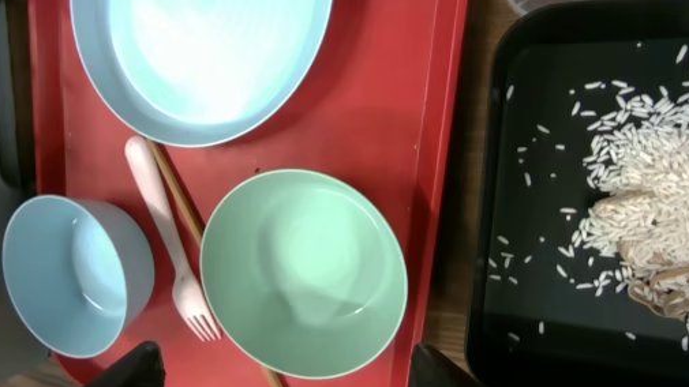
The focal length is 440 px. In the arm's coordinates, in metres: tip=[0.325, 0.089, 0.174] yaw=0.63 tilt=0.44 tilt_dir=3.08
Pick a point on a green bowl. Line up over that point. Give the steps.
Green bowl: at (303, 260)
Spot straight below the gripper: (382, 226)
Offset right in the image ≈ -0.054 m
Offset up in the image ≈ -0.034 m
Image right, in the arm's axes = (cos(yaw), sin(yaw)) = (cos(0.63), sin(0.63)) = (0.808, 0.589)
Image up, in the arm's axes = (-sin(yaw), cos(yaw)) = (-0.589, 0.808)
Move = offset right × image right + offset up × image up = -0.054 × (0.808, 0.589) + (-0.034) × (-0.589, 0.808) = (-0.024, -0.059) m
New position = tip + move = (0.325, 0.089) + (-0.024, -0.059) = (0.301, 0.030) m
Distance to move = √((-0.024)² + (-0.059)²) = 0.064 m
Lined up before the move (within 0.02 m)? 0.064 ≥ 0.02, so no
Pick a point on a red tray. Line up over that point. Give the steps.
Red tray: at (360, 127)
Spot straight below the gripper: (382, 226)
Offset right in the image ≈ -0.019 m
Offset up in the image ≈ 0.052 m
Image right, in the arm's axes = (cos(yaw), sin(yaw)) = (cos(0.63), sin(0.63)) = (0.808, 0.589)
Image up, in the arm's axes = (-sin(yaw), cos(yaw)) = (-0.589, 0.808)
Move = offset right × image right + offset up × image up = -0.019 × (0.808, 0.589) + 0.052 × (-0.589, 0.808) = (-0.046, 0.031) m
New position = tip + move = (0.325, 0.089) + (-0.046, 0.031) = (0.279, 0.120) m
Distance to move = √((-0.046)² + 0.031²) = 0.055 m
Lined up before the move (within 0.02 m)? 0.055 ≥ 0.02, so no
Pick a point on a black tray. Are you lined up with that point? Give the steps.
Black tray: at (576, 369)
Spot straight below the gripper: (382, 226)
Offset right in the image ≈ 0.102 m
Offset up in the image ≈ -0.077 m
Image right, in the arm's axes = (cos(yaw), sin(yaw)) = (cos(0.63), sin(0.63)) = (0.808, 0.589)
Image up, in the arm's axes = (-sin(yaw), cos(yaw)) = (-0.589, 0.808)
Move = offset right × image right + offset up × image up = 0.102 × (0.808, 0.589) + (-0.077) × (-0.589, 0.808) = (0.128, -0.002) m
New position = tip + move = (0.325, 0.089) + (0.128, -0.002) = (0.453, 0.087) m
Distance to move = √(0.128² + (-0.002)²) = 0.128 m
Lined up (within 0.02 m)? 0.128 ≥ 0.02, so no
